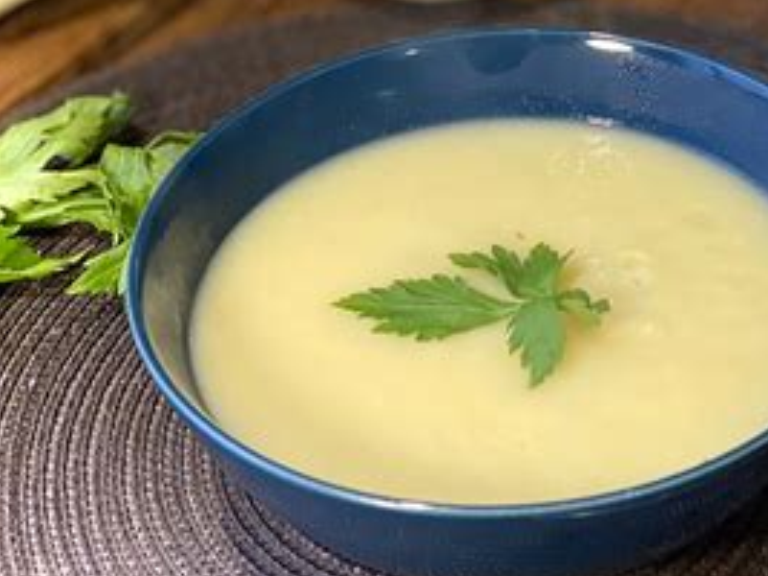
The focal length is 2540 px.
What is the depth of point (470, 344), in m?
0.531
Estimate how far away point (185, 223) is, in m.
0.545
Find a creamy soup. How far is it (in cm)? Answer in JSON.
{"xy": [470, 393], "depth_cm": 52.0}
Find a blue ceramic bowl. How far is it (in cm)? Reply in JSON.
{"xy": [490, 93], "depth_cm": 59.8}
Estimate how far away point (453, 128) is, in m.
0.601
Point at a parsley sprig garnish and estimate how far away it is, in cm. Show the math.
Position in the image: (478, 306)
Edges: (337, 303), (608, 309)
Size in the image = √((608 − 337)² + (309 − 303)²) = 271 px
Physical size ≈ 5.7 cm
Distance from the camera = focal length × physical size / size in the image = 2540 × 5.7 / 271 = 53.4 cm
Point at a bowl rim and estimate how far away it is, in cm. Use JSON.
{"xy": [556, 505], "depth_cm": 47.0}
